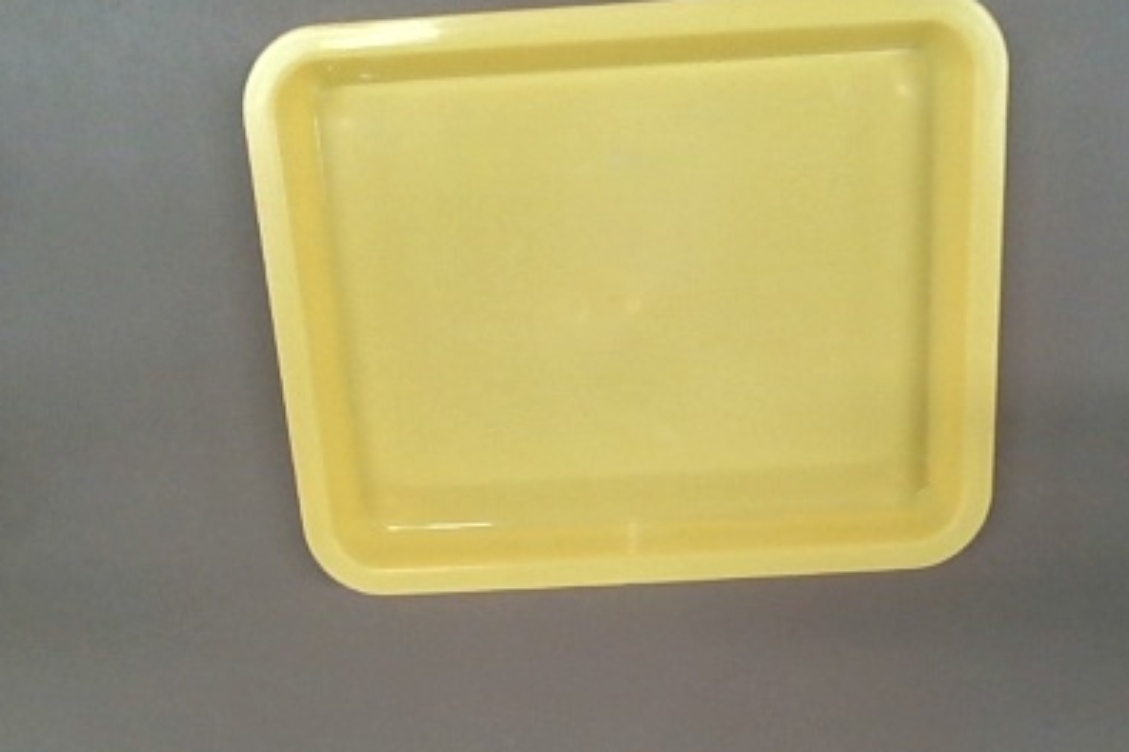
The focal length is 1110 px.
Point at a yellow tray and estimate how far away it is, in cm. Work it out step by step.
Position in the image: (633, 275)
Edges: (275, 313), (999, 271)
Apparent size = sqrt((999 - 275)**2 + (313 - 271)**2) = 725 px
True size ~ 33.7 cm
Distance = focal length * true size / apparent size = 1110 * 33.7 / 725 = 51.6 cm
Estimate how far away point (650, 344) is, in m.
0.545
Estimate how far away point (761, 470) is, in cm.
56.3
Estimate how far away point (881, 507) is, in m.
0.567
